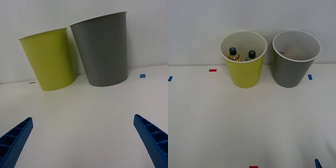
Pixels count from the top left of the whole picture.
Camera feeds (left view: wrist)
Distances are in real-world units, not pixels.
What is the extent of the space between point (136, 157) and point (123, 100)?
0.179 meters

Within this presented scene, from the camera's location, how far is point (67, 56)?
0.562 m

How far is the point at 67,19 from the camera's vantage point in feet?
1.953

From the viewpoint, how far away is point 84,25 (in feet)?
1.346

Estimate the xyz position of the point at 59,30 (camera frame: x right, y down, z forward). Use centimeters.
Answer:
(-9.0, -19.9, 50.7)

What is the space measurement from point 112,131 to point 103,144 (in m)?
0.037

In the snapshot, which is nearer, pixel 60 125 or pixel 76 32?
pixel 60 125

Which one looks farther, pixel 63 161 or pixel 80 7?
pixel 80 7

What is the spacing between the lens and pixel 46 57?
1.697 ft

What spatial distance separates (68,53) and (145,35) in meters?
0.318

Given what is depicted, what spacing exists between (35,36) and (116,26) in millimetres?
278

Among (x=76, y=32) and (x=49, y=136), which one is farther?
(x=76, y=32)

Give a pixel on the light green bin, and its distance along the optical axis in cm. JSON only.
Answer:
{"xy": [50, 61], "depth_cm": 52.5}

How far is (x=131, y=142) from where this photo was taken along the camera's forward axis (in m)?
0.242

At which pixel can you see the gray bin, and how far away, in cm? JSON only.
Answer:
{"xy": [102, 52], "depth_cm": 43.8}

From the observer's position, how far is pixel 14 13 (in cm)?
65.3

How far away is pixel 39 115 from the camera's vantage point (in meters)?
0.404

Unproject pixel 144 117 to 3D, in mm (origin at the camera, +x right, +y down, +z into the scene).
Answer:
(130, 72, 295)

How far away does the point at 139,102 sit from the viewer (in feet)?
1.157
